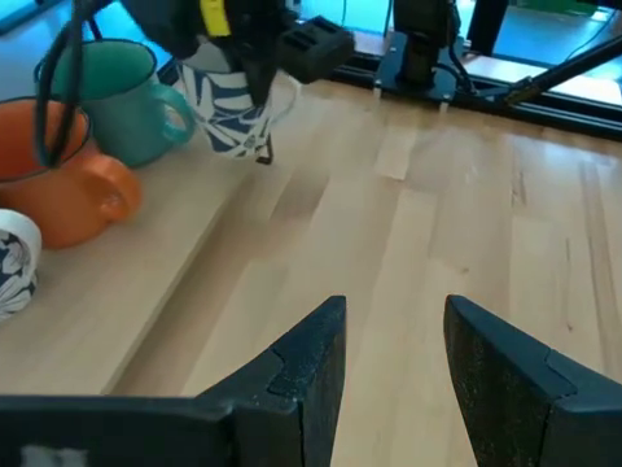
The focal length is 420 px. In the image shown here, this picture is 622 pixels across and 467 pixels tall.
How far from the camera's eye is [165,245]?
0.423 m

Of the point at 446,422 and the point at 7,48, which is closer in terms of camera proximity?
the point at 446,422

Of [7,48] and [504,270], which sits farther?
[7,48]

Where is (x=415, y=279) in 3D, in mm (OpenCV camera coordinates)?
(114, 50, 446)

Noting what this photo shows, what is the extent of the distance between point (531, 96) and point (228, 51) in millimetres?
475

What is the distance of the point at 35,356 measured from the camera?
0.354 meters

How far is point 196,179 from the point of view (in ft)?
1.574

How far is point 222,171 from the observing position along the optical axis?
0.489 metres

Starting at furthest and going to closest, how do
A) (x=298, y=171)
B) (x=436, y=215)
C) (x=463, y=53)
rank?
(x=463, y=53) > (x=298, y=171) > (x=436, y=215)

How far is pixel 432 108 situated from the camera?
646 millimetres

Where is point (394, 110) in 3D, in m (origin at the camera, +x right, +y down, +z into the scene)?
(0.130, -0.189, 0.640)

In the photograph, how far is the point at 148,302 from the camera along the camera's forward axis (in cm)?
38.4

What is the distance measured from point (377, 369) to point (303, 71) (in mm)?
264

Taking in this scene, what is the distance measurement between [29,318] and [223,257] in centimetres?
17.5

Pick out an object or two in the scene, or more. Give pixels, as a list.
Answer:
- teal mug (132, 81)

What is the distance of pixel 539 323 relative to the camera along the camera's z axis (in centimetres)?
41.1

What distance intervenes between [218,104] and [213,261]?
0.539 ft

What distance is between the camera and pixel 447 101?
2.068 feet
